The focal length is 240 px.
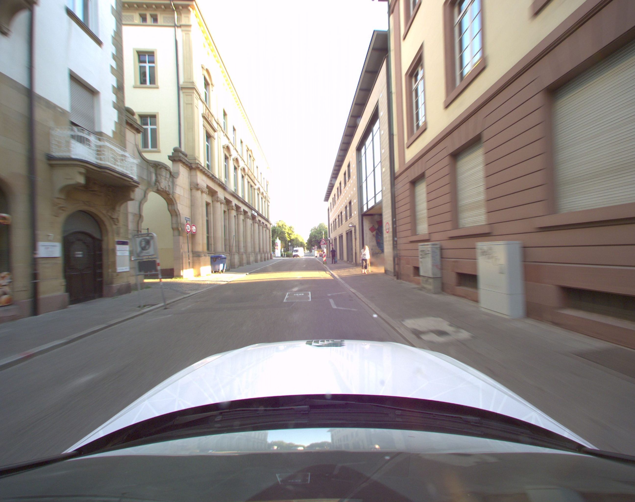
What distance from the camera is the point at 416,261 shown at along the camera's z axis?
9121 millimetres

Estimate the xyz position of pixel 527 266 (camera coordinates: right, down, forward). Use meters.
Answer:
(3.89, 0.31, 4.51)

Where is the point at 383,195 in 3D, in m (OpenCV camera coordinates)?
(3.36, -2.92, 13.00)

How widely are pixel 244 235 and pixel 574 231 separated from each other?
28.2m

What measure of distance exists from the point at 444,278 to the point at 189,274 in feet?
45.7

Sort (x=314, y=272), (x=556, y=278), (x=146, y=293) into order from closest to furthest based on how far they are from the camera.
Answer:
(x=556, y=278) < (x=146, y=293) < (x=314, y=272)

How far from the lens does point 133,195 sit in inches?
350

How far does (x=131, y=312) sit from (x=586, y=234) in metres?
9.95

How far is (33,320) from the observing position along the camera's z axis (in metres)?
5.70

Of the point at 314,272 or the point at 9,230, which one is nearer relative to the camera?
the point at 9,230

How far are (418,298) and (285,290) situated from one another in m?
4.92

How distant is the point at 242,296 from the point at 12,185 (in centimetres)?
633

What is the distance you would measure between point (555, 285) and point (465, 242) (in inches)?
94.7

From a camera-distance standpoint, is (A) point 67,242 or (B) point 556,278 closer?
(B) point 556,278

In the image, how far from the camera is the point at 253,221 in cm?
3328

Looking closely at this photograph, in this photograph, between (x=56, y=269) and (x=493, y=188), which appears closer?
(x=493, y=188)

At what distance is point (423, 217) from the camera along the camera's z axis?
903cm

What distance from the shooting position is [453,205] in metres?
6.88

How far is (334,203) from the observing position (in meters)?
35.6

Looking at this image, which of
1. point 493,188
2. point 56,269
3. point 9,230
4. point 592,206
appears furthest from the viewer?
point 56,269

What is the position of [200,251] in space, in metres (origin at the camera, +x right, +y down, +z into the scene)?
(-8.01, 0.10, 15.60)

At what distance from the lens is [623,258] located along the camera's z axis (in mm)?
3152

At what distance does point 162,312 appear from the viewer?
670 cm
